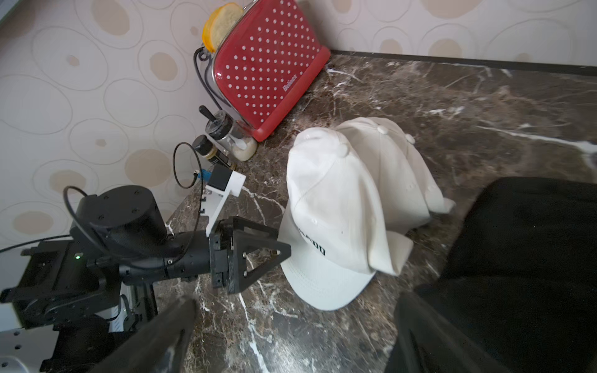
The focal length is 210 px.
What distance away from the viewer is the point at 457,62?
36.0 centimetres

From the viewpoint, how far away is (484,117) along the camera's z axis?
0.977 feet

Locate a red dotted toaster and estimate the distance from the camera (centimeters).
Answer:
(268,64), 44.7 centimeters

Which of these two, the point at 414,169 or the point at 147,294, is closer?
the point at 414,169

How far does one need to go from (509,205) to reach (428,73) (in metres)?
0.290

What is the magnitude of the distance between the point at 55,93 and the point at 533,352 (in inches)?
29.05

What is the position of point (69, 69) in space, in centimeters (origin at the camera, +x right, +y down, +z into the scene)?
(-45.7, -21.5, 41.7)

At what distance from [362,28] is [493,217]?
468 millimetres

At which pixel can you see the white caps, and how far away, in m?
(349,199), 0.199 m

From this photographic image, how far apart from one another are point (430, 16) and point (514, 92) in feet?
0.622

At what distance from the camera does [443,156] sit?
30.2 centimetres

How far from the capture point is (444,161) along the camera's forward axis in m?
0.298

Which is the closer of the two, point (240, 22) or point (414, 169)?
point (414, 169)

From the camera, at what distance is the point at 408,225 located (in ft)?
0.825

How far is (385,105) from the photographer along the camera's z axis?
0.394 metres

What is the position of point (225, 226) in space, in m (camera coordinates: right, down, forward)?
(-0.106, 0.056, 0.306)

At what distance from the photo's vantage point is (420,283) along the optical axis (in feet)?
0.824

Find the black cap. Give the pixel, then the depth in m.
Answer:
(532, 241), 0.151 m

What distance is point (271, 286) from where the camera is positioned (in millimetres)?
345

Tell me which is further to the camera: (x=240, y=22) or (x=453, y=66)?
(x=240, y=22)
